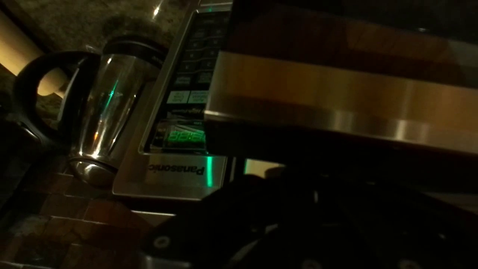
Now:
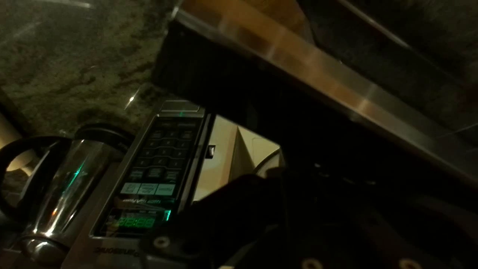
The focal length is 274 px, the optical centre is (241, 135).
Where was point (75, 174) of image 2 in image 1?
[110, 95]
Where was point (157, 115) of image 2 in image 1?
[196, 11]
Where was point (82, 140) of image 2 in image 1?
[111, 55]
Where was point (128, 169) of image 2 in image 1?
[171, 76]
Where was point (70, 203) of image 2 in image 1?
[111, 125]
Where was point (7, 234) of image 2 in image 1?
[58, 159]
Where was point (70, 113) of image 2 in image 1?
[93, 24]
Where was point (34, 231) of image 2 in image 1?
[80, 153]
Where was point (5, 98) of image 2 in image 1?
[19, 11]
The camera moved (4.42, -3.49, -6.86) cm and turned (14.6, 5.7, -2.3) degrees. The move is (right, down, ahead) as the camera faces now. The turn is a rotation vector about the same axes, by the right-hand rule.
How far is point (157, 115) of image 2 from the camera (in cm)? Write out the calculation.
Match in image 1: (196, 11)
Lens distortion: small
Corrected for the turn = (196, 11) rotated by (-14.6, -5.7, 2.3) degrees = (175, 84)
Parallax in y = 84 − 115 = -31 px
Pixels from centre = 84 − 135 = -51 px
Depth = (focal length × move down − pixels from centre × move ahead) / parallax = (274 × (-3.49) − (-51) × (-6.86)) / (-31) = (-956.26 − 349.86) / (-31) = -1306.12 / (-31) = 42.1 cm
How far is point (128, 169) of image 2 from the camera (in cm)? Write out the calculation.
Match in image 1: (171, 76)
Lens distortion: small
Corrected for the turn = (171, 76) rotated by (-14.6, -5.7, 2.3) degrees = (144, 143)
Parallax in y = 143 − 169 = -26 px
Pixels from centre = 143 − 135 = 8 px
Depth = (focal length × move down − pixels from centre × move ahead) / parallax = (274 × (-3.49) − 8 × (-6.86)) / (-26) = (-956.26 − (-54.88)) / (-26) = -901.38 / (-26) = 34.7 cm
